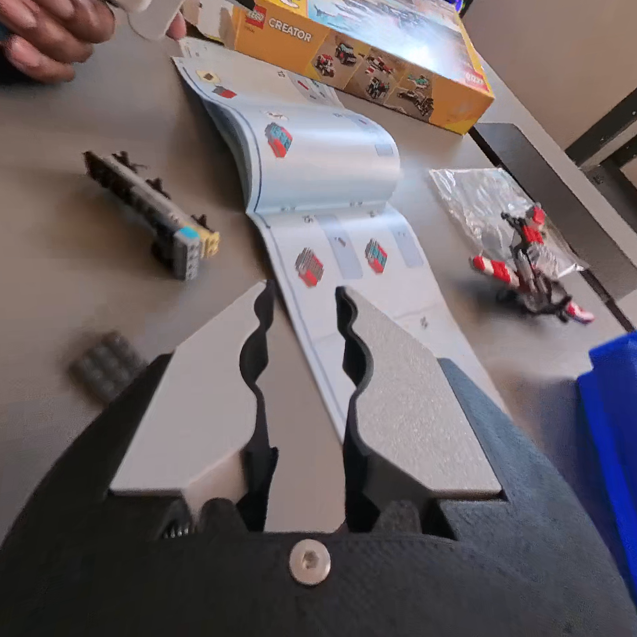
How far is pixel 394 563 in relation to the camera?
0.051m

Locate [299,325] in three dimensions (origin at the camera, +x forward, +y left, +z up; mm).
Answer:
(214, 12, -4)

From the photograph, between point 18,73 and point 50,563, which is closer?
point 50,563

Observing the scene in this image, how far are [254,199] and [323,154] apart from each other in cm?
5.9

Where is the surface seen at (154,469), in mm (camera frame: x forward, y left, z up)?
(65, 31, -28)

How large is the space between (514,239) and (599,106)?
2481 millimetres

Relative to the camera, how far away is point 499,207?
360 millimetres

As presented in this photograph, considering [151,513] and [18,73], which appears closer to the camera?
[151,513]

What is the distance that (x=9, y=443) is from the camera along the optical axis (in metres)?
0.141

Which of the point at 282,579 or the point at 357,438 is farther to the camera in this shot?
the point at 357,438

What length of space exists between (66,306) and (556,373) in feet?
1.097

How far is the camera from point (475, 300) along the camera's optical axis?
0.287 metres

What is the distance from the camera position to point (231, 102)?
254 millimetres

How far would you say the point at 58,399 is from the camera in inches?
6.05

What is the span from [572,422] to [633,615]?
0.260 metres

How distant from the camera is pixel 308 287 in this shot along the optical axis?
0.743 feet

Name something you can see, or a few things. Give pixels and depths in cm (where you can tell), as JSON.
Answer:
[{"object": "open instruction booklet", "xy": [326, 190], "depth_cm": 25.1}, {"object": "clear bag", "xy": [482, 194]}, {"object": "small dark grey plate", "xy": [106, 363], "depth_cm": 16.2}, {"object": "yellow lego box", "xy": [363, 48], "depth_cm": 32.1}]

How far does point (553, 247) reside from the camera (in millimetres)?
359
